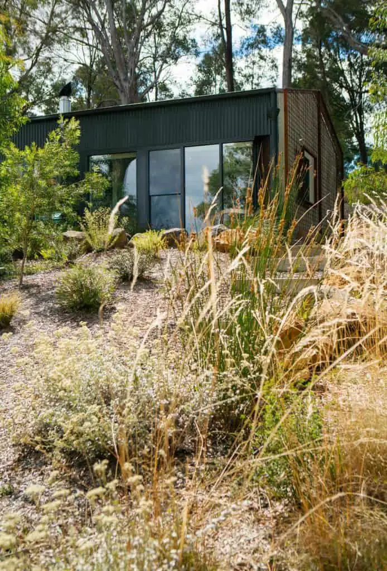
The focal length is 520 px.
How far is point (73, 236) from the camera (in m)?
8.086
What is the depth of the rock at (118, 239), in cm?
802.3
